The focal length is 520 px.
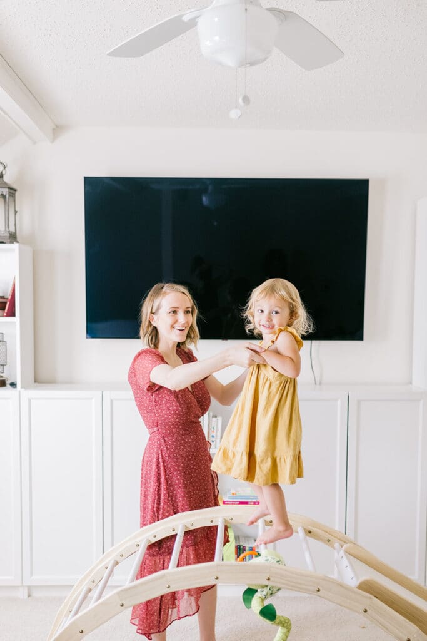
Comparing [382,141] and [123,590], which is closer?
[123,590]

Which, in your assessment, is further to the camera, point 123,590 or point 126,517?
point 126,517

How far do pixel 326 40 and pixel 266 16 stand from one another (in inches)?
9.7

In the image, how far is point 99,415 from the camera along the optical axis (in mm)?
2805

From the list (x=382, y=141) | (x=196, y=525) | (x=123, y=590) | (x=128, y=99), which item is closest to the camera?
(x=123, y=590)

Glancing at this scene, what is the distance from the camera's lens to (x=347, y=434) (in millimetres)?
2834

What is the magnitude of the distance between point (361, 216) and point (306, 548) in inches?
74.5

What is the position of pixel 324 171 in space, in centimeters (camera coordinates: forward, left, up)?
(308, -66, 88)

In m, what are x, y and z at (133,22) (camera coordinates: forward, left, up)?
(1.88, 0.29, 1.07)

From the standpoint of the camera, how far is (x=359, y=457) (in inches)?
112

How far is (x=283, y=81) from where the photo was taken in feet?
7.77

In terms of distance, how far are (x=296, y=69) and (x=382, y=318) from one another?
5.04 ft

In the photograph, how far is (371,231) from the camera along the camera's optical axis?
10.2 feet

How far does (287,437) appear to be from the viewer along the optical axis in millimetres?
1582

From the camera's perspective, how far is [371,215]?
3100 millimetres

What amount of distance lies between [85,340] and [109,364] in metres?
0.20

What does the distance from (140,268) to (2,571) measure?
71.6 inches

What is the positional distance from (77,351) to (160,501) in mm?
1348

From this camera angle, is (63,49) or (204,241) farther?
(204,241)

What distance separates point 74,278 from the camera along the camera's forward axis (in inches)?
121

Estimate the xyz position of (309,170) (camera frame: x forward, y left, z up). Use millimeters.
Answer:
(3080, -565, 885)

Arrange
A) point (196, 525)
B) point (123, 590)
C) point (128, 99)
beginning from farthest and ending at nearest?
point (128, 99) > point (196, 525) > point (123, 590)

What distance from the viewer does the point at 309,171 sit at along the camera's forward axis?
3.08m
